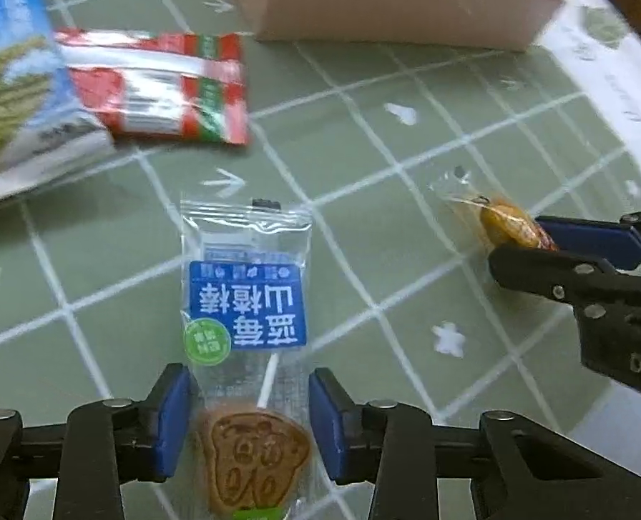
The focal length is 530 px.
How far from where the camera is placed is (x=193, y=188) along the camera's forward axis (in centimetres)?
19.9

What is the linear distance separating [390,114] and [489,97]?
0.077 m

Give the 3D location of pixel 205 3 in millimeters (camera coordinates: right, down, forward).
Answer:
(-55, -131, 246)

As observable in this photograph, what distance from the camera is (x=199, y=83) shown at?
212 millimetres

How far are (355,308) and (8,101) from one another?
0.147 meters

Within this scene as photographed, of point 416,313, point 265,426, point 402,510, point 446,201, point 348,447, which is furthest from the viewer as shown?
point 446,201

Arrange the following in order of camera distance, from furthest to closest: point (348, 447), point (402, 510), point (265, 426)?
point (265, 426) → point (348, 447) → point (402, 510)

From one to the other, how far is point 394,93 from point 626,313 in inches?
6.57

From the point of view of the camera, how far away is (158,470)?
0.093 m

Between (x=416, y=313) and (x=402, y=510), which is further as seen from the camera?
(x=416, y=313)

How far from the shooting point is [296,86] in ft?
0.786

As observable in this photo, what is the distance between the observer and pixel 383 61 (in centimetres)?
26.9

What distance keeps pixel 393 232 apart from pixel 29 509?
171 millimetres

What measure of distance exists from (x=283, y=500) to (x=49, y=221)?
124mm

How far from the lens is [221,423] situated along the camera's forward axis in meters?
0.136

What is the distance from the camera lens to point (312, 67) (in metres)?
0.249

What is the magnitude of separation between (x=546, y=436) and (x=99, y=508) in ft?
0.248

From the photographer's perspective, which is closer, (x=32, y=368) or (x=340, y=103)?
(x=32, y=368)

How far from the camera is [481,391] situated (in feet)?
0.677

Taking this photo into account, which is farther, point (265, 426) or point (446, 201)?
point (446, 201)

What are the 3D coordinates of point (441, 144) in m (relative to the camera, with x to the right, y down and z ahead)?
(0.060, -0.056, 0.255)

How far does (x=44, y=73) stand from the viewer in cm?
16.1

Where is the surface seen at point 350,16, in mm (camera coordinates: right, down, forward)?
(18, -122, 250)
